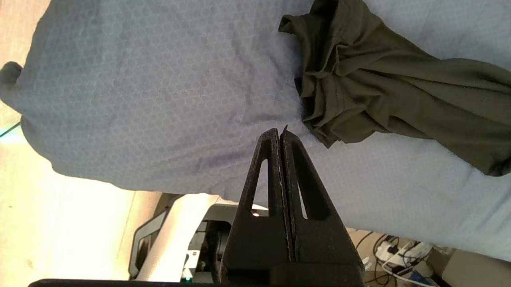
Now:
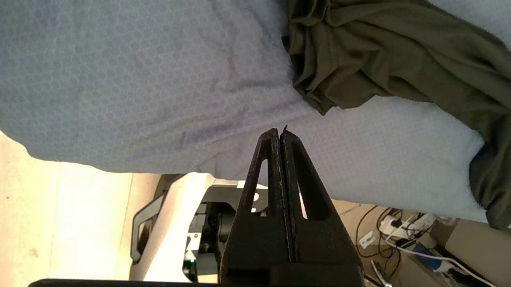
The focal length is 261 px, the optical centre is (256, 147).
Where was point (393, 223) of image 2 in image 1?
[389, 249]
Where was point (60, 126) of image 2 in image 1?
[91, 148]
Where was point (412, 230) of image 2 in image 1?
[408, 257]
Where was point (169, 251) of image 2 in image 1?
[167, 266]
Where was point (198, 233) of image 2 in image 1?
[196, 251]
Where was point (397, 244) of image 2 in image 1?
[393, 272]
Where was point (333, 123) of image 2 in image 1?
[336, 154]
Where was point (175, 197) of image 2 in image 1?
[177, 214]
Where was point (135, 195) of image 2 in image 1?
[136, 209]
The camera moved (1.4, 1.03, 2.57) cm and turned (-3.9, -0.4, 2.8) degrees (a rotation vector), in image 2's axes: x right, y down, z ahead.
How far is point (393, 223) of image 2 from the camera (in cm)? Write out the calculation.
Match in image 1: (389, 249)
Lens distortion: small
Corrected for the turn = (389, 249) rotated by (3.9, 0.4, -2.8) degrees = (393, 223)
Disparity in x = 393 - 393 = 0 px, too small to triangulate
Depth: about 135.2 cm
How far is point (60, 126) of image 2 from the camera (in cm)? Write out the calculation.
Match in image 1: (91, 148)
Lens distortion: small
Corrected for the turn = (91, 148) rotated by (3.9, 0.4, -2.8) degrees = (93, 138)
Disparity in x = 93 - 60 = 33 px
Pixels from centre = 93 - 256 = -163 px
Depth = (focal length * move right - pixels from centre * move ahead) / disparity = (261 * 1.4 - (-163) * 2.57) / 33 = (365.4 - (-418.91)) / 33 = 784.31 / 33 = 23.8 cm
